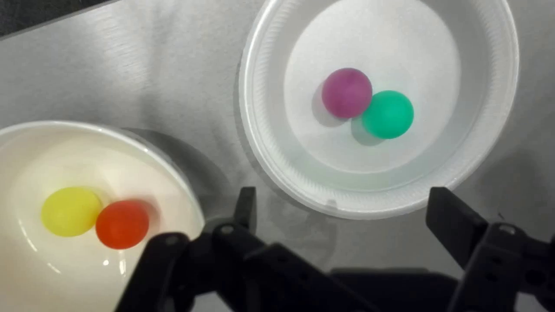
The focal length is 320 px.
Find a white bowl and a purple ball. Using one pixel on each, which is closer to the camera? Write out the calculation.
White bowl: at (432, 48), depth ≈ 27.1 cm
Purple ball: at (347, 86), depth ≈ 23.6 cm
Depths: 23.6 < 27.1
Closer: purple ball
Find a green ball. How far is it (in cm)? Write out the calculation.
Position in the image: (388, 116)
Opposite edges: (376, 136), (401, 94)
Apparent size = √((401 - 376)² + (136 - 94)²) = 49 px
True size ≈ 3.9 cm
Distance = focal length · true size / apparent size = 320 · 3.9 / 49 = 25.5 cm
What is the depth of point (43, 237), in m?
0.265
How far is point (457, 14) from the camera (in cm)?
26.2
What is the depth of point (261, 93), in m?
0.254
